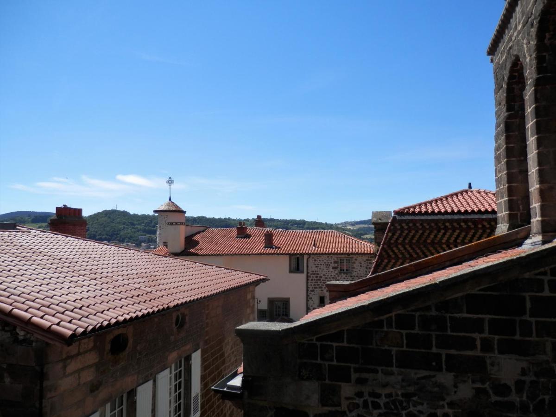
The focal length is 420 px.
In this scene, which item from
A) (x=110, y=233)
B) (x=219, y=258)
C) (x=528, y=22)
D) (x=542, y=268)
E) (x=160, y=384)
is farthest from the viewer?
(x=110, y=233)

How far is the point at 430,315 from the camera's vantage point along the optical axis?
395 centimetres

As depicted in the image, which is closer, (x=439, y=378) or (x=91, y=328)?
(x=439, y=378)

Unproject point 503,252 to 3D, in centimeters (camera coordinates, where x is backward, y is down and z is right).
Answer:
(-485, 51, 262)

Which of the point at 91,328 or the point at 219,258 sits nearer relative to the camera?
the point at 91,328

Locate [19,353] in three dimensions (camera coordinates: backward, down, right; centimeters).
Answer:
(-480, 166, -297)

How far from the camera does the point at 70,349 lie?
5.14m

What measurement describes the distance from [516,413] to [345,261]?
22.3m

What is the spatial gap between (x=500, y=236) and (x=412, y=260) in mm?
3854

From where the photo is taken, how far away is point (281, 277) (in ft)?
86.8

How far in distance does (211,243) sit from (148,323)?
74.4 feet

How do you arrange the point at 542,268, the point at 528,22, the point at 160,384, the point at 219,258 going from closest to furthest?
the point at 542,268 < the point at 528,22 < the point at 160,384 < the point at 219,258

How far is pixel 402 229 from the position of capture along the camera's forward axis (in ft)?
32.1

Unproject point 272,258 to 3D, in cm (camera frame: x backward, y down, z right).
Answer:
(-2689, 324, -37)

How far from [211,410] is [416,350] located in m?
6.79

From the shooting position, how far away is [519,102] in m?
5.61

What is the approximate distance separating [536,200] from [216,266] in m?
9.32

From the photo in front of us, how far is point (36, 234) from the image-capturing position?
29.7 ft

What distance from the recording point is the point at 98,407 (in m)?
5.63

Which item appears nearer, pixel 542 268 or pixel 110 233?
pixel 542 268

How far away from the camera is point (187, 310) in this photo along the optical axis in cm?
823

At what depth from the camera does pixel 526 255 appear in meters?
3.68

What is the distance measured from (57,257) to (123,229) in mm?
65804
